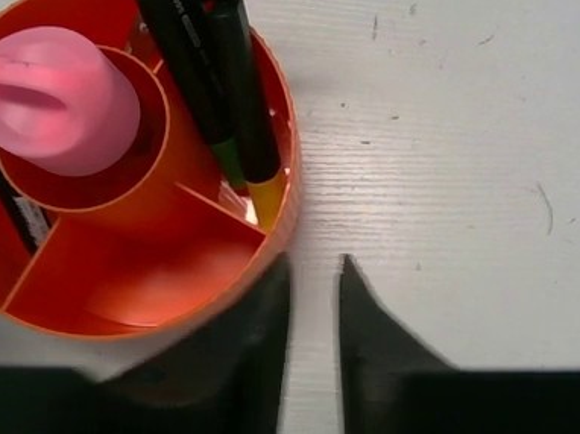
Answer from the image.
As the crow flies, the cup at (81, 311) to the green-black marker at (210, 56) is 5 inches.
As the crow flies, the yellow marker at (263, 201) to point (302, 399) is 4 inches.
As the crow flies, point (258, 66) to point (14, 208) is 5 inches.
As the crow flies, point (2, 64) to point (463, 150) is 9 inches.
